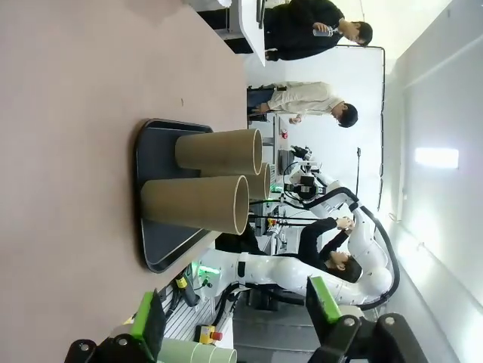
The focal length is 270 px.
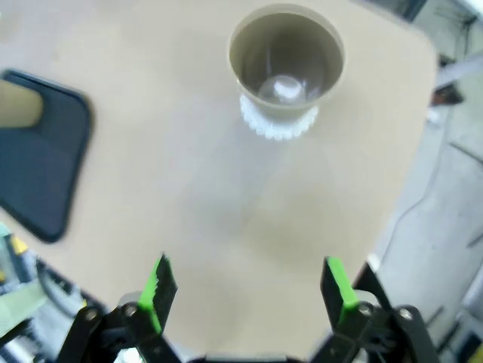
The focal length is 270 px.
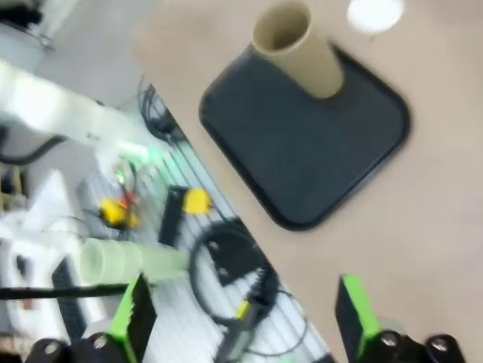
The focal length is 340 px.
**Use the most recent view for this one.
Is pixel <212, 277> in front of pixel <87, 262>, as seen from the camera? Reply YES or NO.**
NO

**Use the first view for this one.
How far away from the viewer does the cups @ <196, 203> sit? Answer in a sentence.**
The distance from the camera to the cups @ <196, 203> is 37.3 centimeters.

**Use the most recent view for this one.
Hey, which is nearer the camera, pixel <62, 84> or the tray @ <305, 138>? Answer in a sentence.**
Of pixel <62, 84> and the tray @ <305, 138>, the lower depth value goes to the tray @ <305, 138>.

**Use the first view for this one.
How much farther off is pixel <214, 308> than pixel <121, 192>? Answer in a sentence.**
The depth of pixel <214, 308> exceeds that of pixel <121, 192> by 76.5 centimeters.

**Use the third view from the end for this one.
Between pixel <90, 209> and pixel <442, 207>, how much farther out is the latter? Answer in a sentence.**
Seen from the camera, pixel <442, 207> lies further off than pixel <90, 209> by about 200.6 centimeters.

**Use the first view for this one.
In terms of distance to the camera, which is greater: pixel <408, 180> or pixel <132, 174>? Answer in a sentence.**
In terms of distance to the camera, between pixel <408, 180> and pixel <132, 174> the larger belongs to pixel <408, 180>.

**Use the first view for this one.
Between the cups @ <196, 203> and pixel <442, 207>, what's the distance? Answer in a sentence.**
Measured point to point, the cups @ <196, 203> and pixel <442, 207> are 295.5 centimeters apart.

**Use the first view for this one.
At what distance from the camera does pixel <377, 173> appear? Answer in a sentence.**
The photo places pixel <377, 173> at a depth of 324.6 centimeters.

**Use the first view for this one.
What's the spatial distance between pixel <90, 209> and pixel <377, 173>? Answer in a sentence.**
Between pixel <90, 209> and pixel <377, 173>, the distance is 357.3 centimeters.

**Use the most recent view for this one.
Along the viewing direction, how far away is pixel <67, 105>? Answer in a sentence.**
Pixel <67, 105> appears at a camera distance of 65.9 centimeters.

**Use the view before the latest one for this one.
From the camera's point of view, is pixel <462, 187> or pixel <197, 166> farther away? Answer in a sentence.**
Of pixel <197, 166> and pixel <462, 187>, the more distant from the viewpoint is pixel <462, 187>.

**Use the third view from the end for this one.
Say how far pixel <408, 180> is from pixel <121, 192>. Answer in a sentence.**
In the real scene, pixel <408, 180> and pixel <121, 192> are separated by 372.4 centimeters, point to point.

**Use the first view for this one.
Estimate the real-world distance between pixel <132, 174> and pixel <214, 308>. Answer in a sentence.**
Pixel <132, 174> and pixel <214, 308> sit about 92.8 centimeters from each other.

